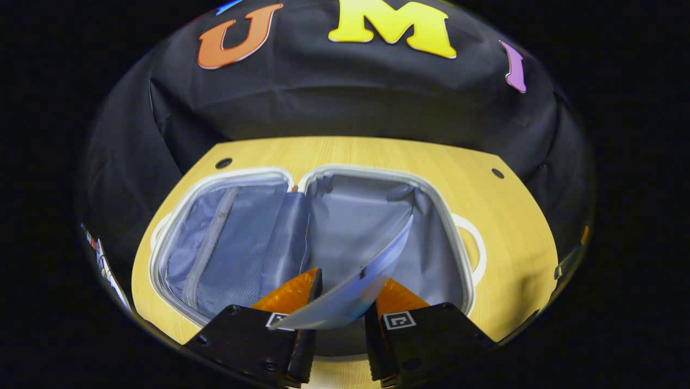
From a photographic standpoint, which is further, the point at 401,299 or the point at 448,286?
the point at 448,286

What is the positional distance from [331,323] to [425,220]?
217 mm

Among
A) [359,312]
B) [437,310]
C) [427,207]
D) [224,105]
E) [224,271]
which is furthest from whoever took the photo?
[224,105]

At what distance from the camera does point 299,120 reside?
1.464 feet

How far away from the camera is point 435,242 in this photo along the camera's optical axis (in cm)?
20.9

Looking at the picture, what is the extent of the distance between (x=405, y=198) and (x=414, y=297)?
0.682 ft

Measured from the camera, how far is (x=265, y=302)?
0.078 metres

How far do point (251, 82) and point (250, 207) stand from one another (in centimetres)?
40.9

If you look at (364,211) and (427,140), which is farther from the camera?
(427,140)

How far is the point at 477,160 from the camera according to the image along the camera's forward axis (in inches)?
18.28

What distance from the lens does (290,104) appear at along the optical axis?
405 millimetres

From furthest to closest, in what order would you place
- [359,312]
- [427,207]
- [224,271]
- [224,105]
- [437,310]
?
[224,105] > [427,207] > [224,271] > [359,312] > [437,310]

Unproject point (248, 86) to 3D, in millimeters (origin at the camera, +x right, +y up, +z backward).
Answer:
(-271, 349, -342)

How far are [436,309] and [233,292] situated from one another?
0.662 feet

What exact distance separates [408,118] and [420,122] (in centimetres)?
4.2

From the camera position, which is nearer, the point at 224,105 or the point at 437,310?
the point at 437,310

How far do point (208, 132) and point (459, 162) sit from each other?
0.844 metres

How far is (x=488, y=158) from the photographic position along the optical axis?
482 millimetres

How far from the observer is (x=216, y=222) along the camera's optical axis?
20.7 centimetres

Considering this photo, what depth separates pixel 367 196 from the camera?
0.283m

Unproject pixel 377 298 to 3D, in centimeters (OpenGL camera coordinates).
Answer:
(2.1, -7.7, -9.3)

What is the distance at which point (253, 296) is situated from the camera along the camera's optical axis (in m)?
0.140

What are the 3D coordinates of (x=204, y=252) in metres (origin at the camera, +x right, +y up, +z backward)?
(-0.197, -0.090, -0.171)
